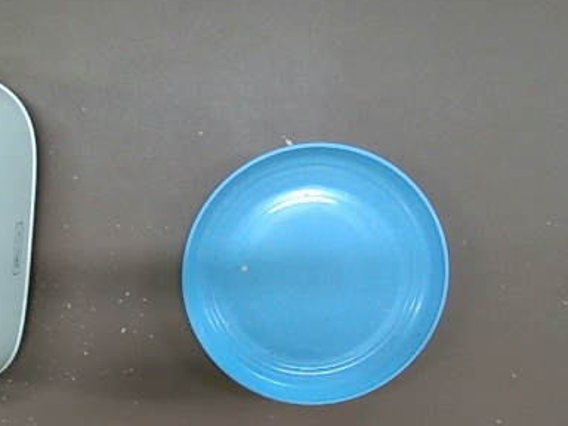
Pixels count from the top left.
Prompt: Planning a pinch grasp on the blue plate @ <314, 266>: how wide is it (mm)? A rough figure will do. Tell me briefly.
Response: 199 mm, roughly.

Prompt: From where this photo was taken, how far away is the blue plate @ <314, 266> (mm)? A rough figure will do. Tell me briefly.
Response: It's roughly 444 mm from the lens.

